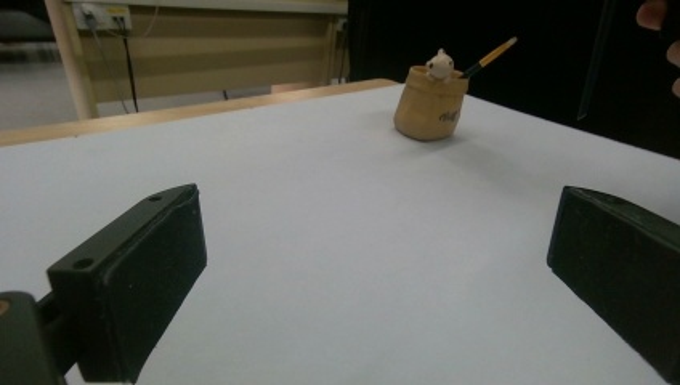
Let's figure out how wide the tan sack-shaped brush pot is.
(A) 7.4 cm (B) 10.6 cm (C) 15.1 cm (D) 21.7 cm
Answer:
A
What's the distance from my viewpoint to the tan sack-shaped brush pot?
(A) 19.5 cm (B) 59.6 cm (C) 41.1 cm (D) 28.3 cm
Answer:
C
